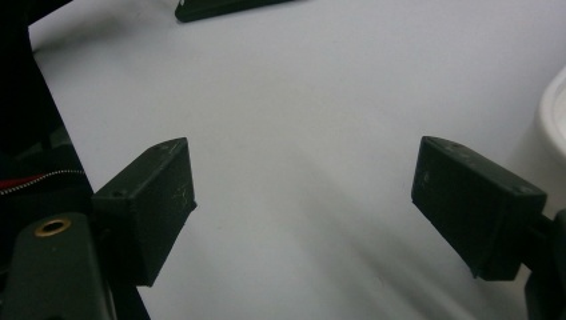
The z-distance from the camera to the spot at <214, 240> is 17 centimeters.
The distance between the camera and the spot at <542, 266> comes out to 6 centimeters.
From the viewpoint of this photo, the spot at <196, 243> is 17 centimeters away.
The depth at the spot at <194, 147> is 22 centimeters.
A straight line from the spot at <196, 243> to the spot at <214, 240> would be 1 centimeter long.
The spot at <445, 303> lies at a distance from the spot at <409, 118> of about 11 centimeters.
